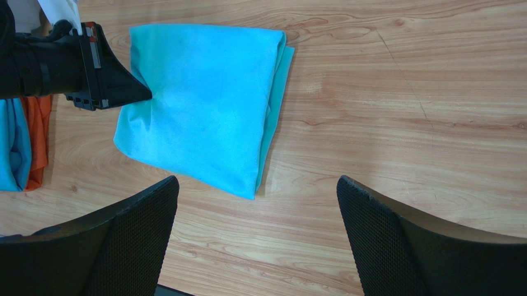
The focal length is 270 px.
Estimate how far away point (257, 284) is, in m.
0.338
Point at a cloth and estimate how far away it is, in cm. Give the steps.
Location: (196, 132)
Opposite edges: (181, 173), (215, 25)
Size in the image = √((215 - 181)² + (173 - 25)²) = 152 px
Actual size ≈ 20.4 cm
Distance from the camera = focal length × actual size / size in the image = 270 × 20.4 / 152 = 36.2 cm
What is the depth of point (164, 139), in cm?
37.2
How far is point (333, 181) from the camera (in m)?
0.313
